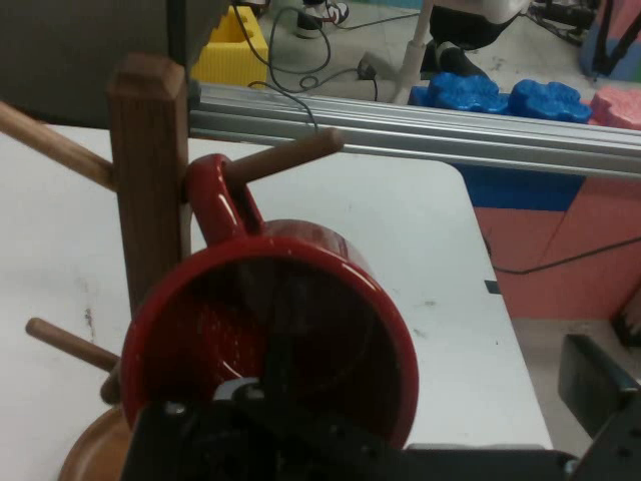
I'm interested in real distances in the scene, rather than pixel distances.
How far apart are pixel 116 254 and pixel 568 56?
235.2 centimetres

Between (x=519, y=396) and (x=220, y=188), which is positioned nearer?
(x=220, y=188)

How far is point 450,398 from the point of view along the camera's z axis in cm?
50.2

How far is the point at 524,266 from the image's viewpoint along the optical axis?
4.111 feet

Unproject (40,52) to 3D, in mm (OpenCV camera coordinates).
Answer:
(-342, -229, 746)

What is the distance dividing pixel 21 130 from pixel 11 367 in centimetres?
32.7

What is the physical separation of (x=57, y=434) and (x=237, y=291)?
0.25 m

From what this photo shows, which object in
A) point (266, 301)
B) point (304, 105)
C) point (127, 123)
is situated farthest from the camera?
point (304, 105)

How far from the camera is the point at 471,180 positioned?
3.502 ft

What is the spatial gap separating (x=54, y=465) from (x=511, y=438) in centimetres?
33.9

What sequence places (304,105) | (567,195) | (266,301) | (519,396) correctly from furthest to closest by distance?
(567,195)
(304,105)
(519,396)
(266,301)

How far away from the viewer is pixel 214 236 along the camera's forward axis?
0.21m

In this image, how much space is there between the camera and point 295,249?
7.48 inches

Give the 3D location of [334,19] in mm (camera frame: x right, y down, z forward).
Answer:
(51, -875, 2419)

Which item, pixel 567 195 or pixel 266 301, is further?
pixel 567 195

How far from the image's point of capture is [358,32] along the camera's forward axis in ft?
7.90

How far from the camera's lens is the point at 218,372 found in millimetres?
270

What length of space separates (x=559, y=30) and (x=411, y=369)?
2760 mm

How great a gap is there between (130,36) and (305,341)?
62.0 cm

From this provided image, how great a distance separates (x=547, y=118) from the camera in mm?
1031

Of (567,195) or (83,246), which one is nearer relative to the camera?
(83,246)

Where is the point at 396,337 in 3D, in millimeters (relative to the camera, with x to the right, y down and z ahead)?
(24, 31, 195)

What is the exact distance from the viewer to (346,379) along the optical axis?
0.871ft
